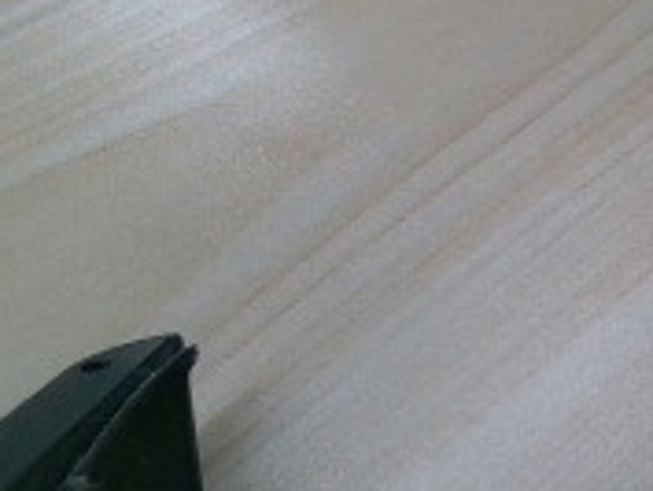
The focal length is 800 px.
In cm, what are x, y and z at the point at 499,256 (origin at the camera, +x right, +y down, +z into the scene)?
(2.5, 0.2, 11.4)

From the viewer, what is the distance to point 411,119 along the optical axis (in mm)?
130

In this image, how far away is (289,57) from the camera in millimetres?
140

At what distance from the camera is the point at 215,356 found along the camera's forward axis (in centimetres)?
11.2

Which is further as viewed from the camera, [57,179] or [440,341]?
[57,179]

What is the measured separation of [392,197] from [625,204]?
3.5 cm

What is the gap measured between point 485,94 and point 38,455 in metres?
0.090

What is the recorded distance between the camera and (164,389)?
84mm

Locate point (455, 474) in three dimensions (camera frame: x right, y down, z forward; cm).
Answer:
(1.6, 2.9, 9.8)

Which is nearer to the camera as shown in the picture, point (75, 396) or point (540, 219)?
point (75, 396)

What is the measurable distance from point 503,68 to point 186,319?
0.065 metres

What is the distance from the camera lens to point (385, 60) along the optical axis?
5.41 inches

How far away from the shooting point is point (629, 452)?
96mm

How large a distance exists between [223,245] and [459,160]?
1.48 inches

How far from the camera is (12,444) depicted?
70 mm

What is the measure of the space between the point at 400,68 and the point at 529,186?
32 millimetres

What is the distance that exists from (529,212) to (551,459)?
0.038 metres

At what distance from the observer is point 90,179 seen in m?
0.132

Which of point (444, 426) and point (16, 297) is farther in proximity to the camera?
point (16, 297)

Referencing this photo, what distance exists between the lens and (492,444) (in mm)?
99

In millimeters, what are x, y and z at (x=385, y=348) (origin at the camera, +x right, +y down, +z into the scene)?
(8, 14, 109)

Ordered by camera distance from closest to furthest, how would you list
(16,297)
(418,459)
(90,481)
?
(90,481) < (418,459) < (16,297)

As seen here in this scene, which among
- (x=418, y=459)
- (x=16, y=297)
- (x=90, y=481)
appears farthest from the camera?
(x=16, y=297)
